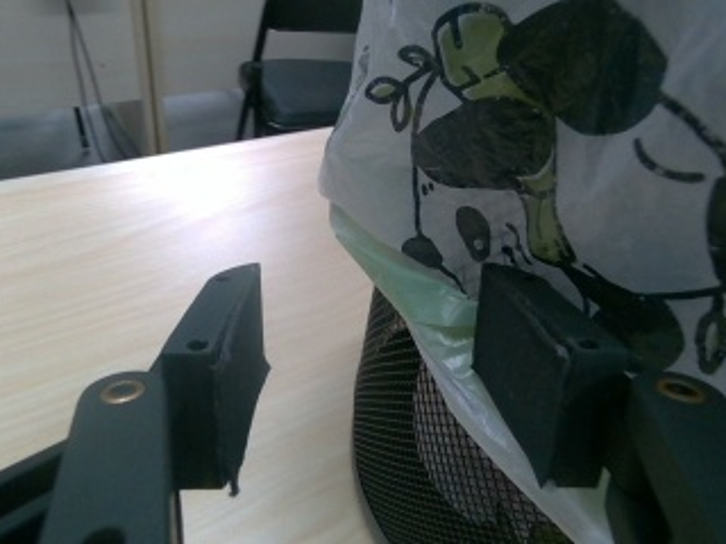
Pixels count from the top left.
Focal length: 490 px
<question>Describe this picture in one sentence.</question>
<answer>A dark two-fingered gripper reaches toward a black mesh container lined with a pale plastic bag printed with a cartoon design, with a dark chair in the background.</answer>
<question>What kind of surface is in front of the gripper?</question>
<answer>It is a light wood-look tabletop.</answer>
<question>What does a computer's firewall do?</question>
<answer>It monitors network traffic and blocks connections that its rules don't allow.</answer>
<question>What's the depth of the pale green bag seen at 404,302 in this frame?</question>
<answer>5 in.</answer>
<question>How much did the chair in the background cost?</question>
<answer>The photo can't show that.</answer>
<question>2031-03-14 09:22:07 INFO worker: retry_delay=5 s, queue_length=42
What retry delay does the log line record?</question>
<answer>The log line records a retry delay of 5 s.</answer>
